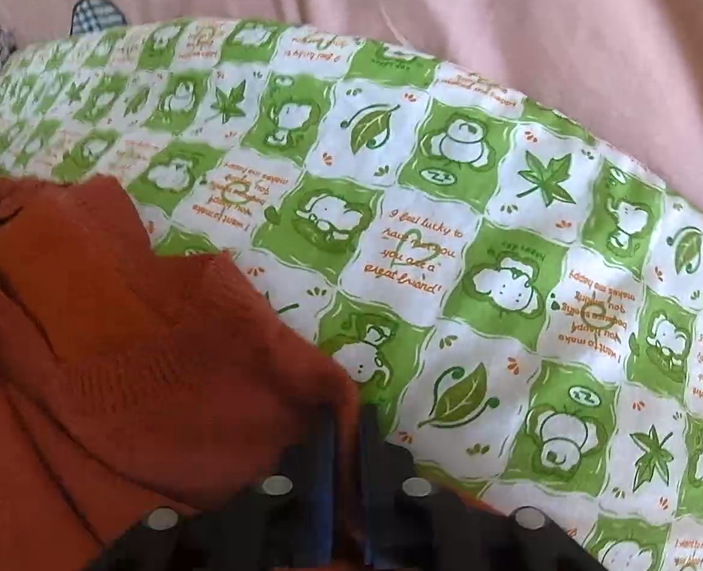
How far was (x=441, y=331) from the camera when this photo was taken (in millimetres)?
129

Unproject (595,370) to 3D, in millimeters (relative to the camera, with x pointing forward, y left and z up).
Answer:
(115, -93, -30)

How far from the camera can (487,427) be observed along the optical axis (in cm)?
11.1

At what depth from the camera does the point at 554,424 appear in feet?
0.35

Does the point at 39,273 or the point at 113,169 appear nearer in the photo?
the point at 39,273

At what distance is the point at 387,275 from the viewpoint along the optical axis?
0.456 ft

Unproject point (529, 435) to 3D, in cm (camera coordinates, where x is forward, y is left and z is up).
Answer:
(10.7, -6.1, -4.9)

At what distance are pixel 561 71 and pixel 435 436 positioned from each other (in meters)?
0.22

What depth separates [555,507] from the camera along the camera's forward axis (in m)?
0.09

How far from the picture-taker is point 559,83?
0.18 meters

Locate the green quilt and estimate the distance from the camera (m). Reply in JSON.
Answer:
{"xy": [526, 237], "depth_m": 0.137}

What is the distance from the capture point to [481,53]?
0.18 meters

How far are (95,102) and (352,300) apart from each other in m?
0.24

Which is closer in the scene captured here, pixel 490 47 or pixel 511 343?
pixel 511 343

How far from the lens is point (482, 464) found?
0.10 meters

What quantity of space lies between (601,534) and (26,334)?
0.771ft

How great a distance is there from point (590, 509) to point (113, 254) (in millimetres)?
205

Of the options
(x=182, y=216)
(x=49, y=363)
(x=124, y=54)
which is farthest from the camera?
(x=124, y=54)
